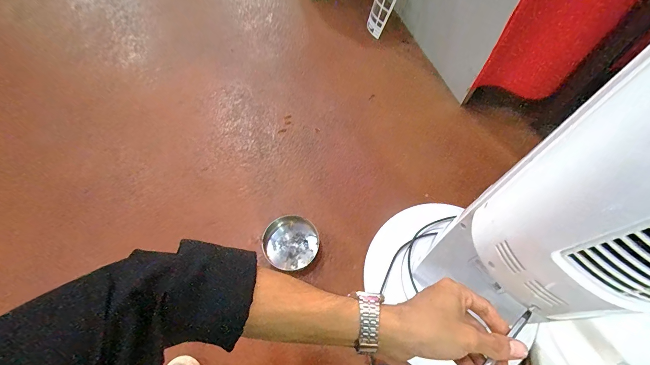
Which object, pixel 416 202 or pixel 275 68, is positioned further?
pixel 275 68

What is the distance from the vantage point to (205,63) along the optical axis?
959mm

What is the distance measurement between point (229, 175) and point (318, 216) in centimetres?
25.5

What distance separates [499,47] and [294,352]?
779mm

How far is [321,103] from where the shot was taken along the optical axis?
0.862 metres

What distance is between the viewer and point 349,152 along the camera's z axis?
0.784 m

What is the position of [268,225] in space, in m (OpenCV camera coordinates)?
(-0.128, 0.097, 0.679)

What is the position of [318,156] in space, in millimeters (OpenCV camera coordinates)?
(-18, -67, 772)

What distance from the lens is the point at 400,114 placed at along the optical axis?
84.7 cm

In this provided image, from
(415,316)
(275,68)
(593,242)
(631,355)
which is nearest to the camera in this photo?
(593,242)

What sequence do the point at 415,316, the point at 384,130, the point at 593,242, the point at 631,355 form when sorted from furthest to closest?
the point at 384,130 → the point at 631,355 → the point at 415,316 → the point at 593,242

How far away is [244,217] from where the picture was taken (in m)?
0.700

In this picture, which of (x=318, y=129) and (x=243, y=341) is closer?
(x=243, y=341)

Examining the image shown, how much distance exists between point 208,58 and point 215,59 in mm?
28

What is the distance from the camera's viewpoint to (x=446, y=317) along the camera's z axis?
0.274 meters

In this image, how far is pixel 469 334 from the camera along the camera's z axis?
0.885ft

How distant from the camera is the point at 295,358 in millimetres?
572

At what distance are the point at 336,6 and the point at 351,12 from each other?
2.56 inches

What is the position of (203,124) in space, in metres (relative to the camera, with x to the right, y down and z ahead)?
(-0.343, -0.165, 0.845)

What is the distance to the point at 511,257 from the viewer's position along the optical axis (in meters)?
0.292

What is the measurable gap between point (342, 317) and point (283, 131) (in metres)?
0.614

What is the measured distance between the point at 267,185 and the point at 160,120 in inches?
16.02

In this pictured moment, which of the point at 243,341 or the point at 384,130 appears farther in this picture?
the point at 384,130
